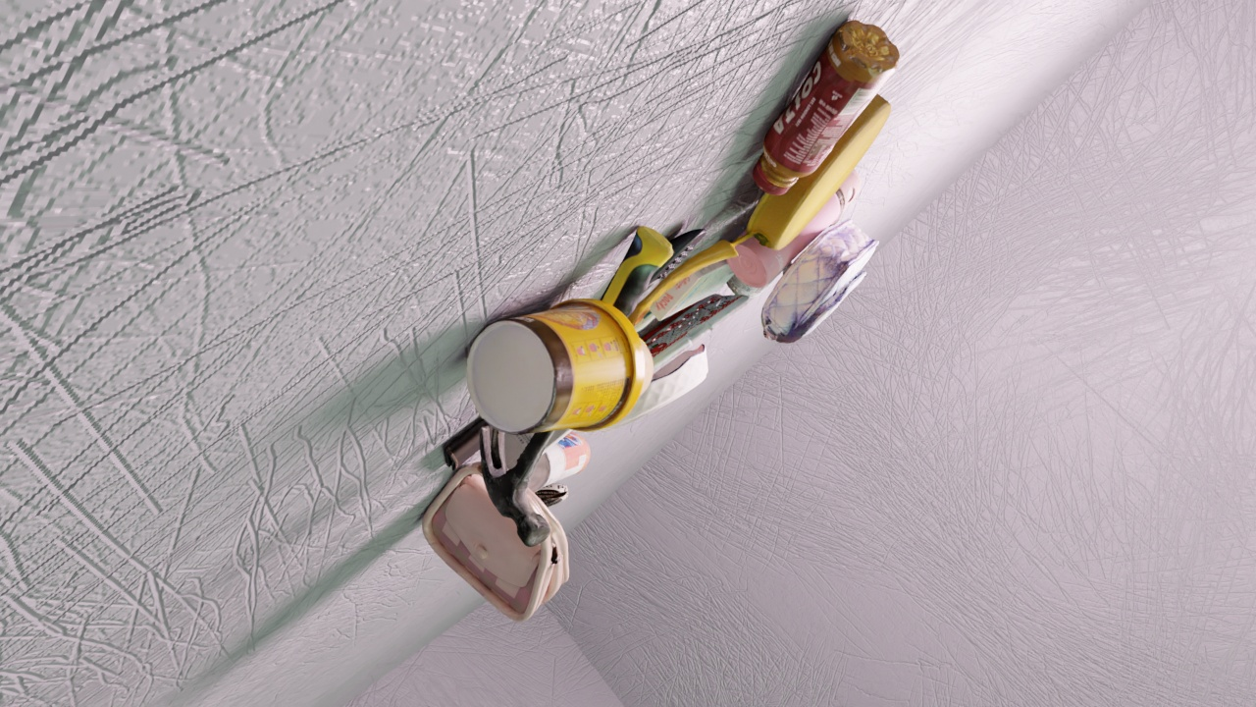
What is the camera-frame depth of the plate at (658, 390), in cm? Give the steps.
Edge pixels: (617, 423), (707, 360)
Physical span across the view ≈ 15.8 cm
Apparent span = √((707 − 617)² + (423 − 360)²) = 110 px
Focal length ≈ 900 px
Distance = focal length × physical span / apparent span = 900 × 15.8 / 110 = 129.3 cm
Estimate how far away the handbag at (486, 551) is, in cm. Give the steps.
Edge pixels: (443, 487), (558, 591)
Physical span across the view ≈ 19.3 cm
Apparent span = √((558 − 443)² + (591 − 487)²) = 155 px
Distance = focal length × physical span / apparent span = 900 × 19.3 / 155 = 112.1 cm
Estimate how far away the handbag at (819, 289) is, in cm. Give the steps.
Edge pixels: (863, 231), (765, 337)
Physical span across the view ≈ 18.1 cm
Apparent span = √((863 − 765)² + (337 − 231)²) = 144 px
Distance = focal length × physical span / apparent span = 900 × 18.1 / 144 = 113.1 cm
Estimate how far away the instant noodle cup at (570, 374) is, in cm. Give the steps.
Edge pixels: (466, 367), (652, 367)
Physical span across the view ≈ 15.7 cm
Apparent span = 652 − 466 = 186 px
Distance = focal length × physical span / apparent span = 900 × 15.7 / 186 = 76.0 cm
